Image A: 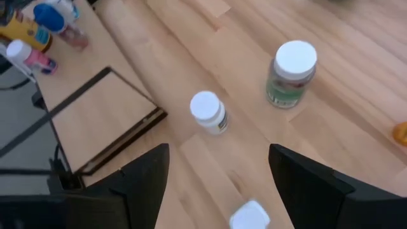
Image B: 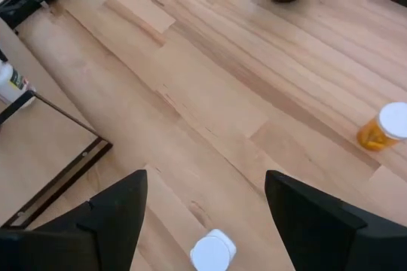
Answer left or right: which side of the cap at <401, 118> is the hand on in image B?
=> left
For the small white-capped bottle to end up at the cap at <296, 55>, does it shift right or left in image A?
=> right
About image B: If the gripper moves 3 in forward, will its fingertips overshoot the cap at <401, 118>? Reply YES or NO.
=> NO
